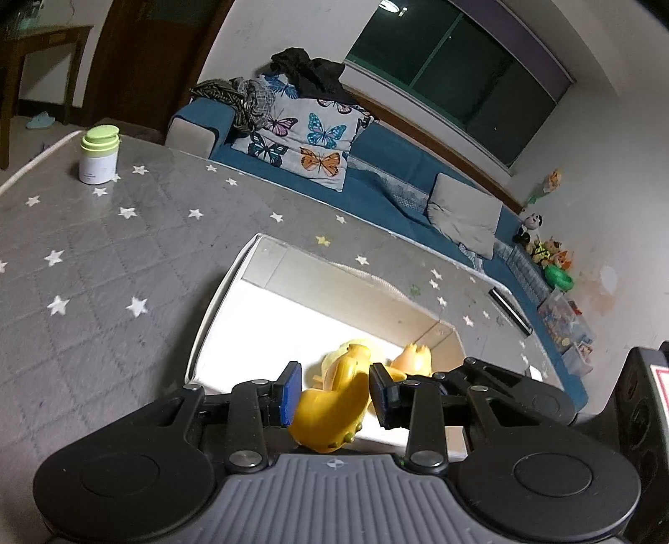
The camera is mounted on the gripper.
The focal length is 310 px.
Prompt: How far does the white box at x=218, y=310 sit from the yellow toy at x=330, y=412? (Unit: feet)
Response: 0.4 ft

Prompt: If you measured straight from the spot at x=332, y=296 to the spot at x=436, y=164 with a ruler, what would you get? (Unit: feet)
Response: 6.2 ft

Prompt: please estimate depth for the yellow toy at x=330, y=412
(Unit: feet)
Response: 0.5 ft

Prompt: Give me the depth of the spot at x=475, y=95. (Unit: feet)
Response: 7.2 ft

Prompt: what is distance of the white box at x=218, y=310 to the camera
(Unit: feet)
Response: 0.7 ft

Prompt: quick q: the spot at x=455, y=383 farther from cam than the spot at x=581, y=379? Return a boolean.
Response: False

